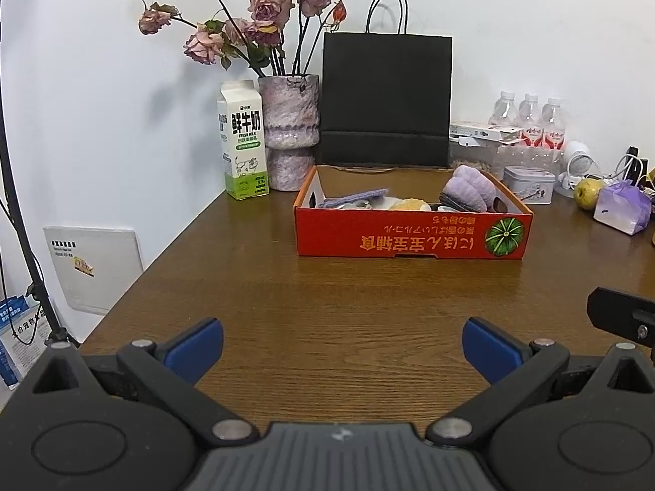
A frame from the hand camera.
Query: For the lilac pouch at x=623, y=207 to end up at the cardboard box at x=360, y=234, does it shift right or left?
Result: left
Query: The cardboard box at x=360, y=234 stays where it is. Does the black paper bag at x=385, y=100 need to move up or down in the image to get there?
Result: down
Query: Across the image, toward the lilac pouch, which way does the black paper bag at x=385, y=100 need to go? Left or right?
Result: right
